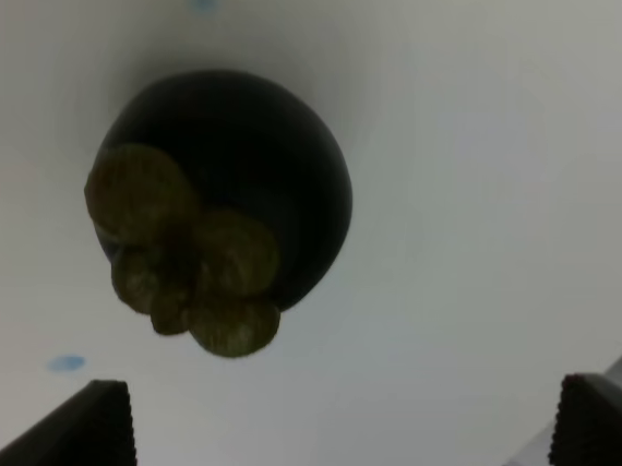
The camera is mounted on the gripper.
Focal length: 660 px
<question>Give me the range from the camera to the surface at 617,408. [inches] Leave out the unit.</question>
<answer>4.0</answer>
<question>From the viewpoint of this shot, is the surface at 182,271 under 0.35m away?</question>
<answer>yes</answer>
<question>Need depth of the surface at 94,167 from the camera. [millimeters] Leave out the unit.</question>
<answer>139</answer>
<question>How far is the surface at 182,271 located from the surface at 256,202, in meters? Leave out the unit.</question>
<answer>0.021</answer>
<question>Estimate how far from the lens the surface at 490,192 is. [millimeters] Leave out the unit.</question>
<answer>202</answer>
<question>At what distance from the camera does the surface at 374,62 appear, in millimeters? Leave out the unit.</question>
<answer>180</answer>
